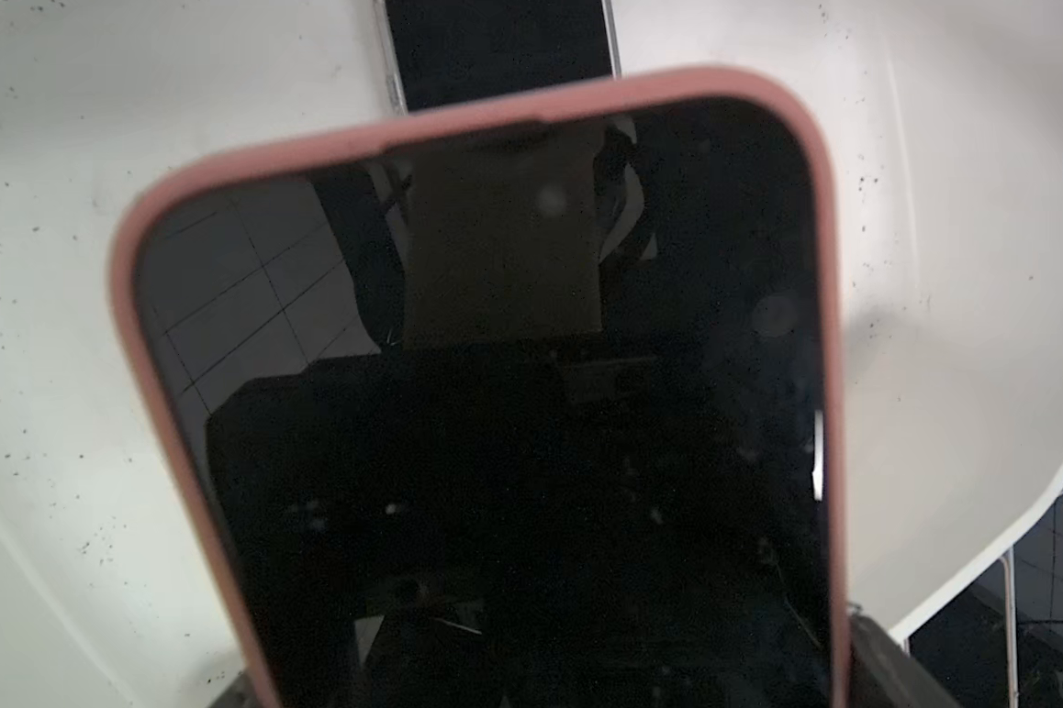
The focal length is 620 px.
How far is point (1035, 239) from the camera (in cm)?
23.0
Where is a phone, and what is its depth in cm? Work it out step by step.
Position in the image: (499, 426)
Endpoints: (175, 480), (841, 448)
Apparent span = sqrt((841 - 175)^2 + (480 - 448)^2) = 667 px
Actual span ≈ 8.0 cm
Distance from the camera = focal length * actual span / apparent span = 620 * 8.0 / 667 = 7.4 cm
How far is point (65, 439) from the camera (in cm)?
17.8
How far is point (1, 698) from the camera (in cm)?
18.0
